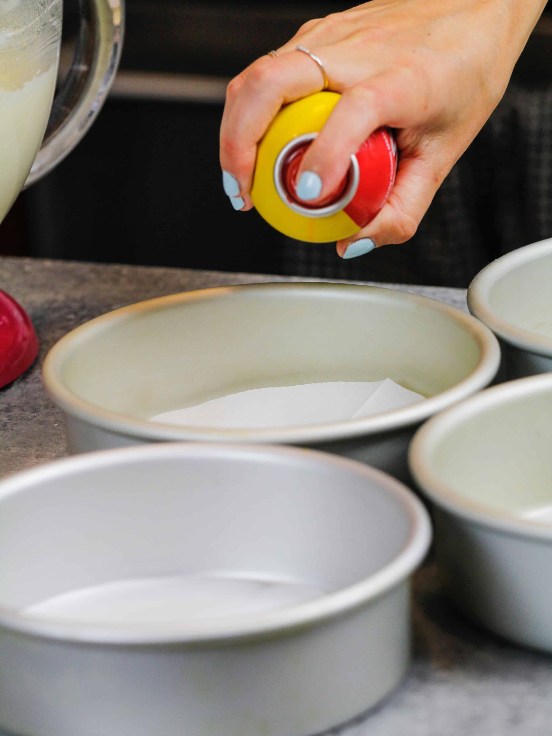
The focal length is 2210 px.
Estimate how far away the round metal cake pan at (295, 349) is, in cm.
103.4
